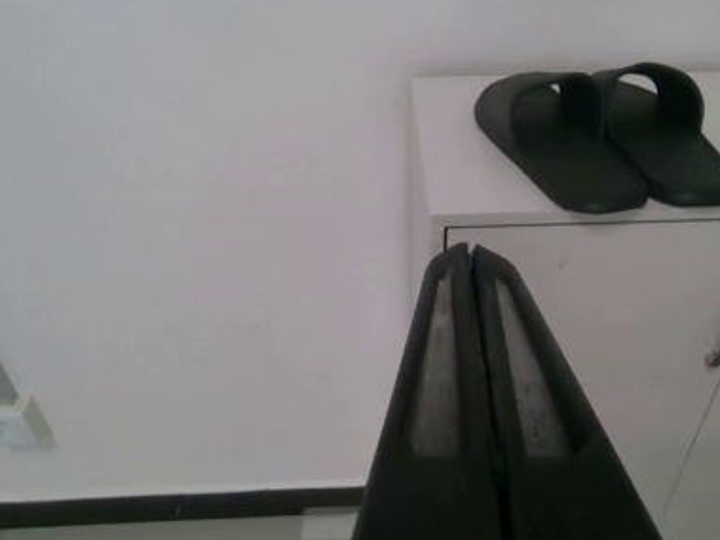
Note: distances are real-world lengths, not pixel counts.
- distance the point at (38, 0) and the point at (217, 404)
- about 18 inches
- Can you tell how far the point at (663, 324) is from the camera?
- about 16 inches
- Give me the range from the camera to the point at (692, 189).
- about 14 inches
- Please tell me the depth of the doors at (648, 381) as seen from the camera.
- about 17 inches
- Does the point at (217, 404) appear deeper in the image than the point at (57, 0)?
- yes
- How far back from the lens is the point at (38, 0)?
- about 21 inches
- Where along the depth axis is the point at (388, 164), counting from the camera?
- about 24 inches
- Can you tell how far the point at (280, 293) is from the camera?
- about 27 inches
